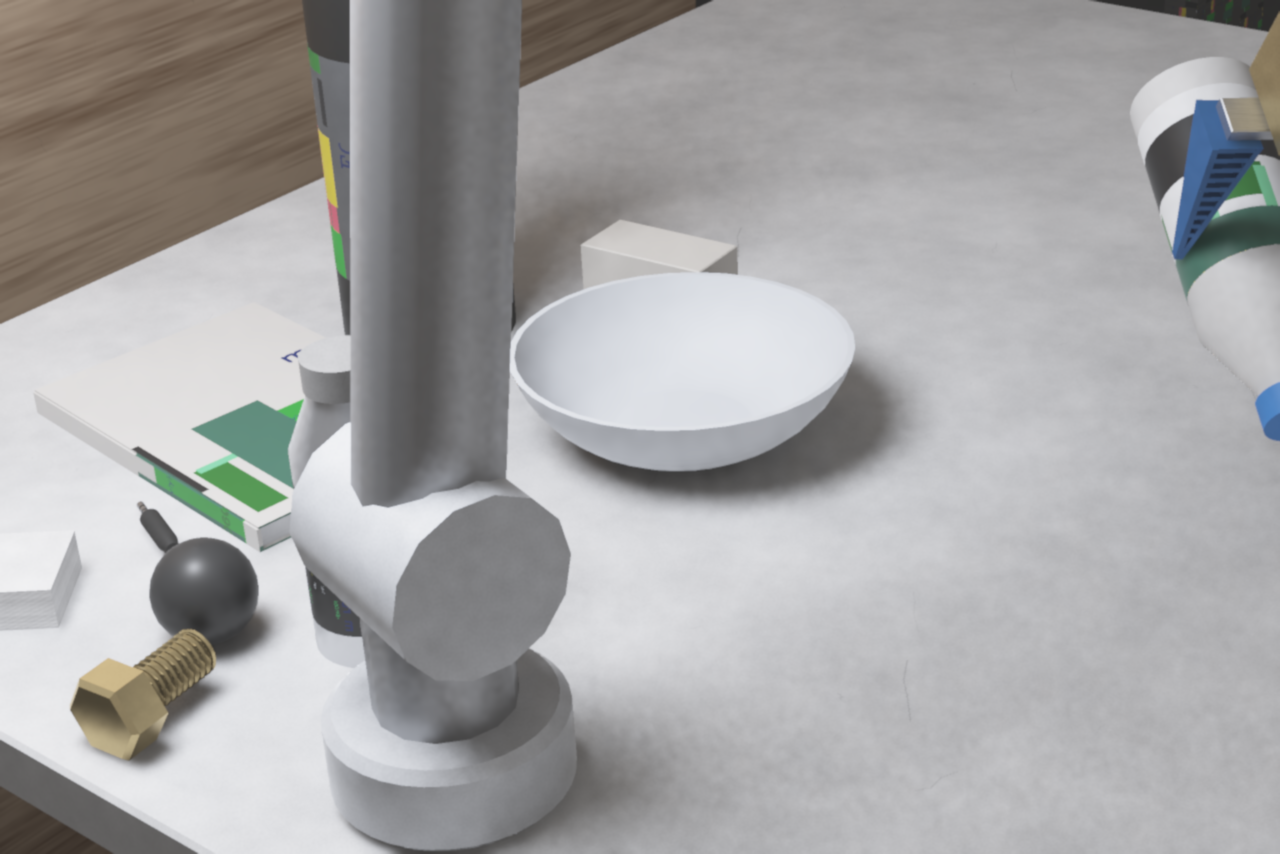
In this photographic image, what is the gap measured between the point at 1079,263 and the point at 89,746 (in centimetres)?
58.2

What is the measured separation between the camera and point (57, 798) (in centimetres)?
80.1

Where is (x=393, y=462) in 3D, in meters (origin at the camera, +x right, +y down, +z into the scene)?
(-0.079, 0.011, 0.687)

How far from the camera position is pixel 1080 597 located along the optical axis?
85.6 centimetres

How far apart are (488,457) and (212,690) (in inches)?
7.86

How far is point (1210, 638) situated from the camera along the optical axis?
0.827m

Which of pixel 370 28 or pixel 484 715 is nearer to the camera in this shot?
pixel 370 28

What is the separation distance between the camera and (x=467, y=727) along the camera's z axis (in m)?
0.734

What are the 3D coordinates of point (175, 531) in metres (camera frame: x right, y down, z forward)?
(-0.202, 0.045, 0.934)

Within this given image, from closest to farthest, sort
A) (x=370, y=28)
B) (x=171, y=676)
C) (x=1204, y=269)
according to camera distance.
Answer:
(x=370, y=28)
(x=171, y=676)
(x=1204, y=269)

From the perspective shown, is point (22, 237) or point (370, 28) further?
point (22, 237)

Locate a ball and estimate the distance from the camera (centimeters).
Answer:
(204, 589), 83.0 centimeters

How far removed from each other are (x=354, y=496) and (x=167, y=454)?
0.288 m

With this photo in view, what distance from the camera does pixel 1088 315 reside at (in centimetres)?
107.4

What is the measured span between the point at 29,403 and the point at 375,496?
410 mm

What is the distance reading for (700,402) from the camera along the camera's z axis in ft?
3.297

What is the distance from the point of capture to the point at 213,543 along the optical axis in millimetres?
843

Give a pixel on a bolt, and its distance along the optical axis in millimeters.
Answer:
(138, 694), 784 millimeters

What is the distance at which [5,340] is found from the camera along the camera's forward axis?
3.636 feet
